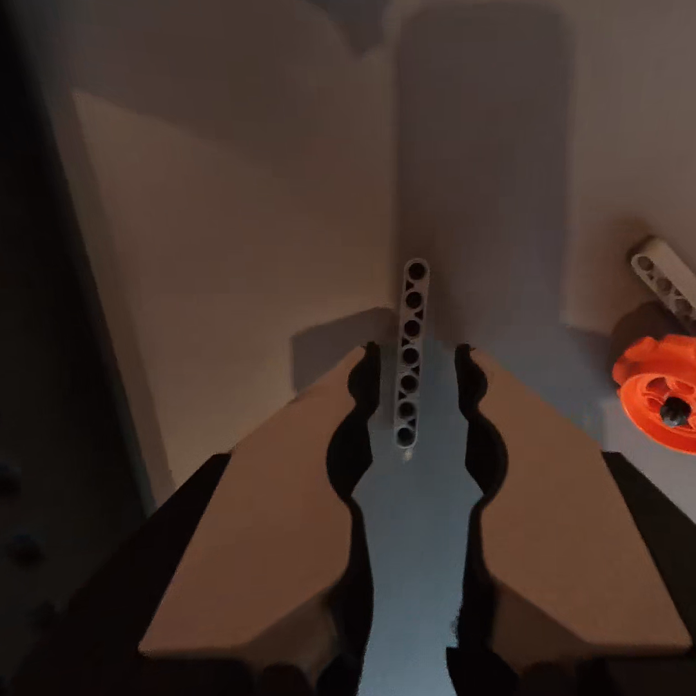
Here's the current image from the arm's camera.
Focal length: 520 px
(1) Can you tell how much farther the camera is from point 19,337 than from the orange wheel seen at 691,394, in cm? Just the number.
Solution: 3.8
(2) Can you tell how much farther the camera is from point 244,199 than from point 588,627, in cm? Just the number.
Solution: 10.5
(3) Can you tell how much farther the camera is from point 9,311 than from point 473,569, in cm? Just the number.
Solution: 8.9
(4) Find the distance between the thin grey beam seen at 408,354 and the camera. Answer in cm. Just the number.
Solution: 15.8
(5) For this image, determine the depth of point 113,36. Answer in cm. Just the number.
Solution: 16.6
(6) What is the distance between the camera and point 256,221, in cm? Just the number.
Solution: 16.4
